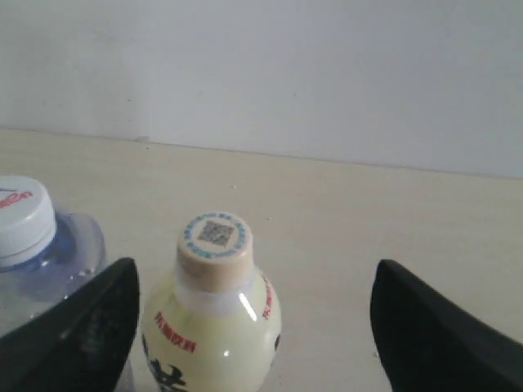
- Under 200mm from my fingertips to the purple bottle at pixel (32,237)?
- Yep.
